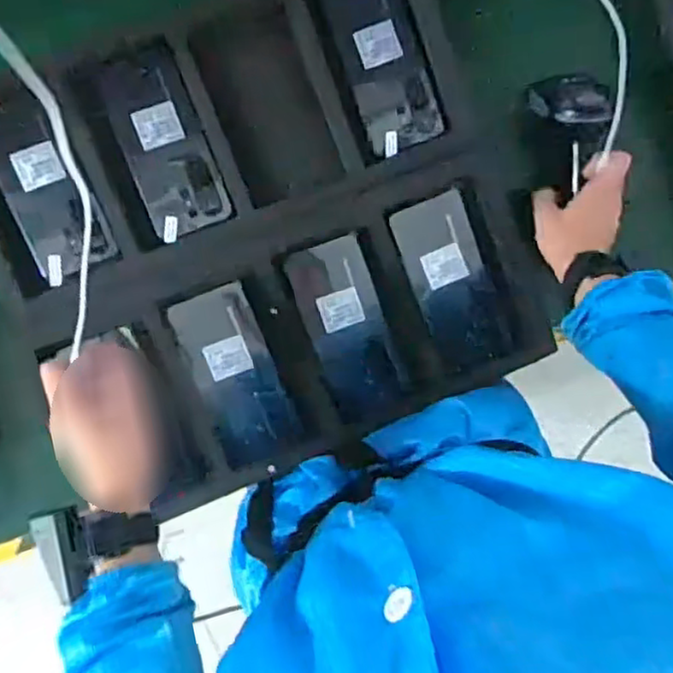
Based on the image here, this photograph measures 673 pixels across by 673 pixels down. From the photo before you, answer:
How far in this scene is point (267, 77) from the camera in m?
0.670

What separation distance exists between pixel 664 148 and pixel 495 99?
0.748ft

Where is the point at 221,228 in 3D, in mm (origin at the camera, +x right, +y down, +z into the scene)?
(-114, -107, 678)

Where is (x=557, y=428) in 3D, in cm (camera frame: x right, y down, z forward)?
(34.9, 14.5, 107.4)

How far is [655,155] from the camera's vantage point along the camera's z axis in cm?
77.4

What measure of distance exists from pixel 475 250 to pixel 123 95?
37.1 cm

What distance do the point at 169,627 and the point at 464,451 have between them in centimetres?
23.4

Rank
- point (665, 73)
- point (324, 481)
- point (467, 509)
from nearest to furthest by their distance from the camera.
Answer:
point (467, 509) < point (324, 481) < point (665, 73)

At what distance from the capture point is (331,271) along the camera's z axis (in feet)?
2.214

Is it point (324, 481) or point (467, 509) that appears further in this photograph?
point (324, 481)

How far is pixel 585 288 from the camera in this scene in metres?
0.603

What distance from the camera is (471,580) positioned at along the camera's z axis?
371mm

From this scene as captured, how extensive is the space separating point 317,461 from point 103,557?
0.232 m

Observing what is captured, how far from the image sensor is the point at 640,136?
0.778 metres

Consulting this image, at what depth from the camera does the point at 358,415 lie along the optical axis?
0.687 m

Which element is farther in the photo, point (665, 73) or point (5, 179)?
point (665, 73)

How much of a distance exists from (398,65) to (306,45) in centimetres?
9.3

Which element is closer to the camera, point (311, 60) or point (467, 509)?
point (467, 509)

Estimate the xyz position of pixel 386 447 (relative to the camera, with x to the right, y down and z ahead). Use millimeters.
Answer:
(45, 101, 622)

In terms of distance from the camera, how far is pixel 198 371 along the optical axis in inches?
26.17

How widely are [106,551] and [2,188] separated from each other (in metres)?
0.368

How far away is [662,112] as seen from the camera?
2.454ft

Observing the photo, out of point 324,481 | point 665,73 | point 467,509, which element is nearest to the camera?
point 467,509
